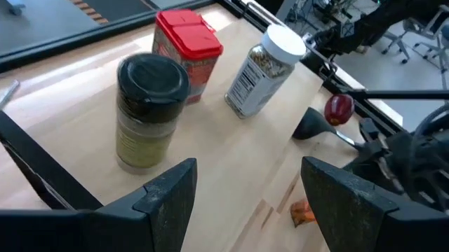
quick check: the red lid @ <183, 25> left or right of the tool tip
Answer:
Left
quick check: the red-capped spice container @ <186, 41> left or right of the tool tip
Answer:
Left
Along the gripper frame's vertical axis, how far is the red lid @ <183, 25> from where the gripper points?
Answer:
7.4 cm up
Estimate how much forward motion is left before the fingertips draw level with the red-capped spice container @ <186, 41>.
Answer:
~12.2 cm
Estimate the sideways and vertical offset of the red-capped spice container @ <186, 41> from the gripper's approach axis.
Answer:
4.6 cm left, then 5.9 cm up
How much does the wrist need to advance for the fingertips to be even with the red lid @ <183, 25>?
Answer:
~14.1 cm
